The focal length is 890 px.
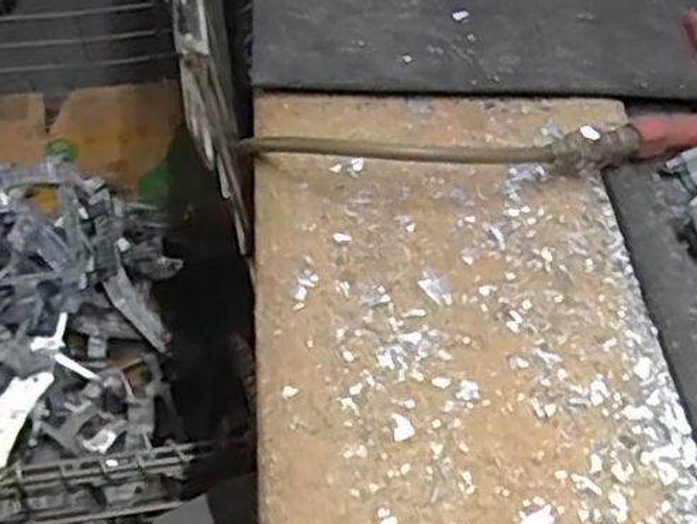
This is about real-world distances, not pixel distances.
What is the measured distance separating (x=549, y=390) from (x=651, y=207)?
0.435ft

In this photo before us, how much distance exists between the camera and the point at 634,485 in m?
0.40

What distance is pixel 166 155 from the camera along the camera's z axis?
1327 mm

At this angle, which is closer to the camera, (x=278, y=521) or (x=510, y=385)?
(x=278, y=521)

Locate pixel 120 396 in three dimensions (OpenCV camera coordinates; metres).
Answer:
(-0.261, 0.153, 1.057)

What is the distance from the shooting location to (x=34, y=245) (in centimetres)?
109.7

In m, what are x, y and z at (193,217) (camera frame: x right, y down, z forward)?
(-0.206, -0.061, 1.200)

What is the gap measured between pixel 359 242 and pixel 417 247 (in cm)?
3.1

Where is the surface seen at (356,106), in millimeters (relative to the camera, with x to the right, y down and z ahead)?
(5, -94, 533)

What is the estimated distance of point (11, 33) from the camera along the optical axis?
4.439 ft

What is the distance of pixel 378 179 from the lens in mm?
500

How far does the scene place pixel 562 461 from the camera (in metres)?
0.41

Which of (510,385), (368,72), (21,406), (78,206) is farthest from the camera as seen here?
(78,206)

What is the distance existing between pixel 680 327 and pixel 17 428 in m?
0.68

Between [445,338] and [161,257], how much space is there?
0.74m

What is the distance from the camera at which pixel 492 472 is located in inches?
15.84

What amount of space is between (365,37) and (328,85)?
0.05 meters

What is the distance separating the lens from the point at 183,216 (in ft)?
3.95

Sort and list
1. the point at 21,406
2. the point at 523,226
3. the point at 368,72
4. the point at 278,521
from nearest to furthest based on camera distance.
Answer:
the point at 278,521 → the point at 523,226 → the point at 368,72 → the point at 21,406

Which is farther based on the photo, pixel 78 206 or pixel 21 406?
pixel 78 206

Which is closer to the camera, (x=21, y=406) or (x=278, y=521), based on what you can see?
(x=278, y=521)

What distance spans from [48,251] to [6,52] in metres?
0.45

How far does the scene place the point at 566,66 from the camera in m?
0.55
